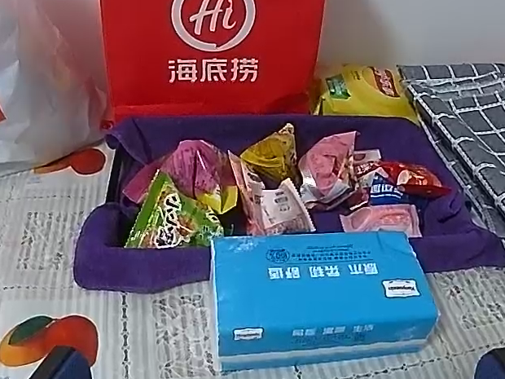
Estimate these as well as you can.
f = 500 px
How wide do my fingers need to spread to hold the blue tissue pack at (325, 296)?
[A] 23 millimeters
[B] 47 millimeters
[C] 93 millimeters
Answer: [C] 93 millimeters
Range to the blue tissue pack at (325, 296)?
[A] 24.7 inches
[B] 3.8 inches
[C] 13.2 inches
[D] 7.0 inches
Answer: [C] 13.2 inches
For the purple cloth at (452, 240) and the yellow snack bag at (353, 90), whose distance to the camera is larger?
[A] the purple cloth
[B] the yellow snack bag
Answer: [B] the yellow snack bag
